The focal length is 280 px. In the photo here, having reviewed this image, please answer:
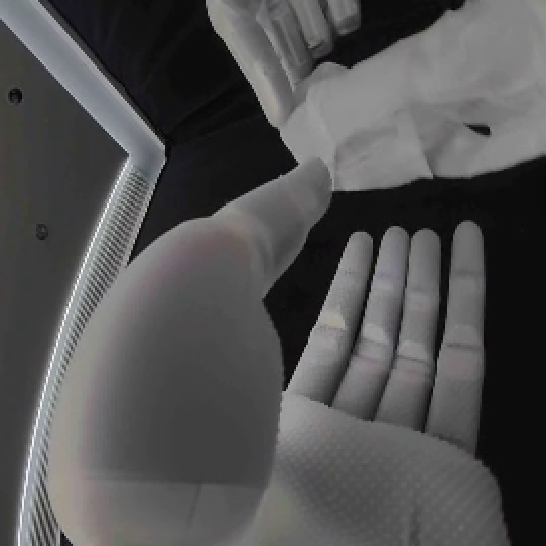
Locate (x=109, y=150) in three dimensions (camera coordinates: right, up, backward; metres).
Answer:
(-0.834, 0.504, -1.196)

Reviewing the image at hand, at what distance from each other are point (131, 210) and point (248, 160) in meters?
0.707

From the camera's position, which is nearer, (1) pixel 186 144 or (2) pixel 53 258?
(2) pixel 53 258

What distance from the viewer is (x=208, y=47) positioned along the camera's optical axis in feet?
3.259

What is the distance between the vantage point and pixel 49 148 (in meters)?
0.953

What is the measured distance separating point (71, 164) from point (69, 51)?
47.6 cm

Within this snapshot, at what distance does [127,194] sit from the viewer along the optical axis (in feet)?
4.175

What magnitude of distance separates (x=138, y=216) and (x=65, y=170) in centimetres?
42.0

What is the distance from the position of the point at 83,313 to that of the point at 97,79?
37.29 inches

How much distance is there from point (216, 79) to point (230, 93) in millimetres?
86

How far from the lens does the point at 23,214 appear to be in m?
0.881

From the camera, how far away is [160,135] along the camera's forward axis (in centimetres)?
141.7

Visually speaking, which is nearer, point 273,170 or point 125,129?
point 273,170

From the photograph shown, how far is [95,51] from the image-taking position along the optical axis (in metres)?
1.032

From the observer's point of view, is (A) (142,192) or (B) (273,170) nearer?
(B) (273,170)

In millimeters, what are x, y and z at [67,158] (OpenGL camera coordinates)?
(-970, 435, -1028)

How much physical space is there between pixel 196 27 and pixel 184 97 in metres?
0.342

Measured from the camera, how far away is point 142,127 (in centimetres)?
131.6

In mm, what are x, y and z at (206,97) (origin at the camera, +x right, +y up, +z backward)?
(-322, 686, -1207)

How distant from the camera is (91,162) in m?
1.126

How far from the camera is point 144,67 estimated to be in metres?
1.098
